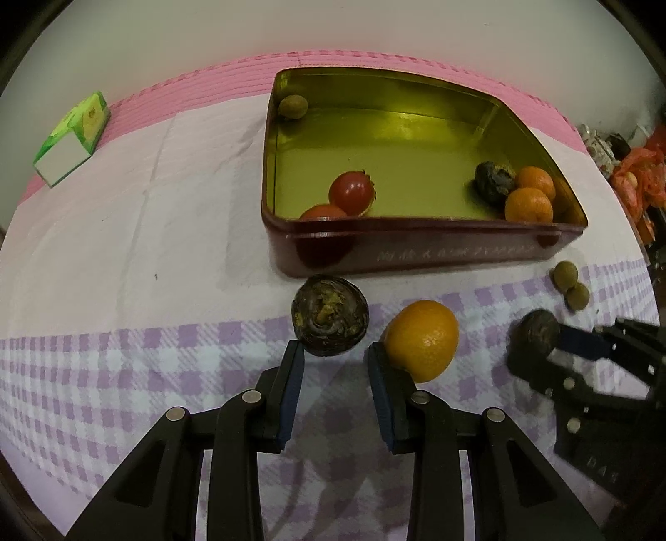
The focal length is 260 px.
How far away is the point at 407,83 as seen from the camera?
183 mm

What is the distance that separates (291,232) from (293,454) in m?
0.11

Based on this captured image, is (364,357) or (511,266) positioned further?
(511,266)

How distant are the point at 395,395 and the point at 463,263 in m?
0.11

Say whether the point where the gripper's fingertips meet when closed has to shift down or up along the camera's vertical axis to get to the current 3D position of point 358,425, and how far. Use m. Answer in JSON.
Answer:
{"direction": "down", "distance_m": 0.038}

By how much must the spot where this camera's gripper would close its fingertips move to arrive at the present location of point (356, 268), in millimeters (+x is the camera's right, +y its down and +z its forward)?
(12, -42, 8)

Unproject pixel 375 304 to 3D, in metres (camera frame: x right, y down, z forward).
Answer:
(0.023, 0.012, 0.141)

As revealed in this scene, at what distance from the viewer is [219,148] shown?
183mm

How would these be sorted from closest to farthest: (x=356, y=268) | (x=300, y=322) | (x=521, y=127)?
(x=300, y=322), (x=356, y=268), (x=521, y=127)

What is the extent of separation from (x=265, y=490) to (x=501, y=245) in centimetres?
19.3

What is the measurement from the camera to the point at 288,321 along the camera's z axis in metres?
0.13

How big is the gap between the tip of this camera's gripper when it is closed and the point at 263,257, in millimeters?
66

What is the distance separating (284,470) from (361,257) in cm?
11.8

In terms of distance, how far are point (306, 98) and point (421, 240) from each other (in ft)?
0.60

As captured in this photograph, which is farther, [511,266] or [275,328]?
[511,266]

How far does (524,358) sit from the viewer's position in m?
0.12

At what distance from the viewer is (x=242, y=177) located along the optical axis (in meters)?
0.17

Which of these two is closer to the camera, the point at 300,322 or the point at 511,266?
the point at 300,322

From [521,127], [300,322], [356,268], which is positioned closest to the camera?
[300,322]

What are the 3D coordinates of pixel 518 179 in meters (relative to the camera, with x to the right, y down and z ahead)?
(0.155, -0.086, 0.162)

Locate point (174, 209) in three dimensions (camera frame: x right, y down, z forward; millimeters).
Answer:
(-118, -53, 157)

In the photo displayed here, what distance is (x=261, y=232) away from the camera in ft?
0.50

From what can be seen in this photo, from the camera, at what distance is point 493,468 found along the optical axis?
4.4cm

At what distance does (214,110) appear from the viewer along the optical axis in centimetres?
21.0

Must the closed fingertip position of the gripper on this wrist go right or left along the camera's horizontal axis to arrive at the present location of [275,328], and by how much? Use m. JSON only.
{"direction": "left", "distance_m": 0.031}

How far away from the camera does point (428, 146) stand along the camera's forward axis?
0.657 ft

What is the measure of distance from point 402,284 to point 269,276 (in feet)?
0.25
